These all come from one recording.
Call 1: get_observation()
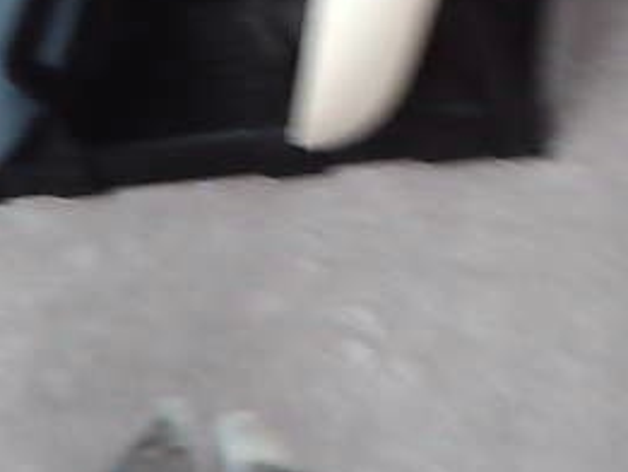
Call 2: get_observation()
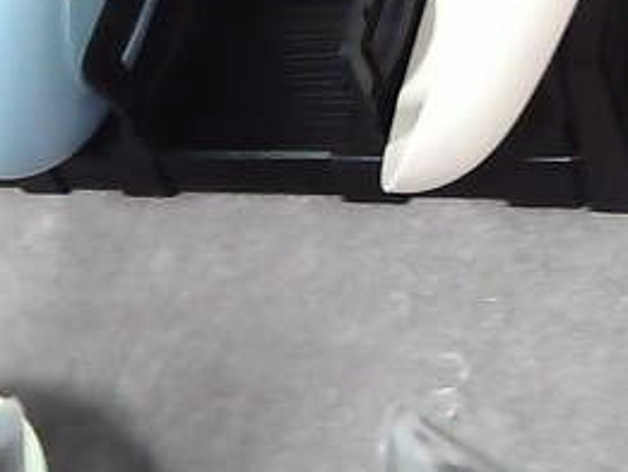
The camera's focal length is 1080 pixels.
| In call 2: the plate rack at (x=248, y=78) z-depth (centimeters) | 44.6 |
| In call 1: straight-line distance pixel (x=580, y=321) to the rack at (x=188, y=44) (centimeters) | 21.5 |
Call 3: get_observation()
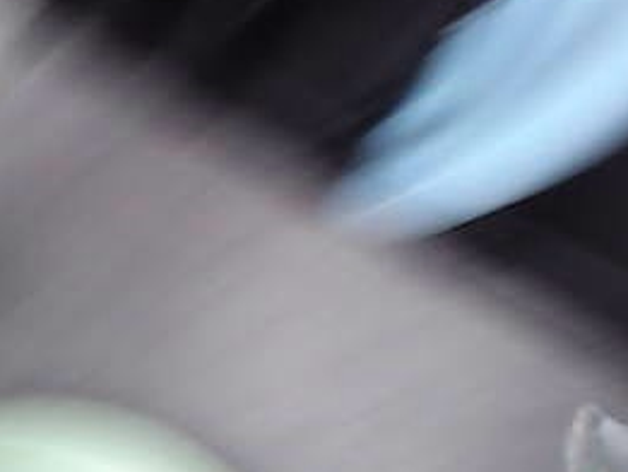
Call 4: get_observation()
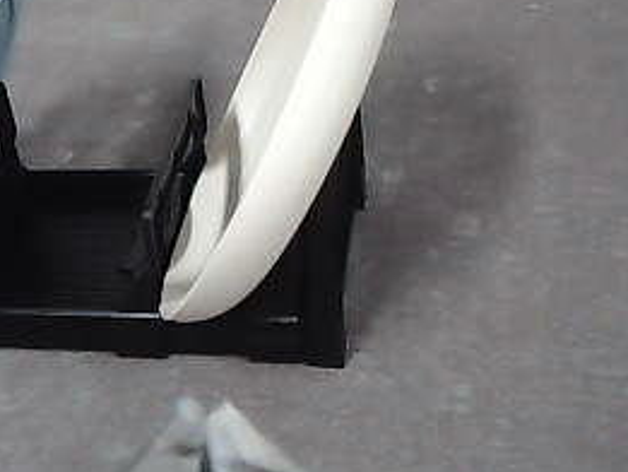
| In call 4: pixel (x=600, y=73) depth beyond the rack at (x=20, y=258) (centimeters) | 8.6 |
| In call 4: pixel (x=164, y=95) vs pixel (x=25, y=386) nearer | pixel (x=25, y=386) |
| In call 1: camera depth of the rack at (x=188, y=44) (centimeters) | 46.1 |
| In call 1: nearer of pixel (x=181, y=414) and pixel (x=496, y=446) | pixel (x=496, y=446) |
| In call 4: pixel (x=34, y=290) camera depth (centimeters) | 50.7 |
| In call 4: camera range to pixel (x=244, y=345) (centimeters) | 46.6 |
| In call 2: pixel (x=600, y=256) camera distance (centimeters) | 35.3 |
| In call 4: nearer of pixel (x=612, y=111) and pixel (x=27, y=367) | pixel (x=27, y=367) |
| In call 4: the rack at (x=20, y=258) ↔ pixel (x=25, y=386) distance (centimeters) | 8.2 |
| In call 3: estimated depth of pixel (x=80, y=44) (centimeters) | 46.0 |
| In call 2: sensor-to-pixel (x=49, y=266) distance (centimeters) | 44.2 |
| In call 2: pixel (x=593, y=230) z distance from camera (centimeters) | 35.9 |
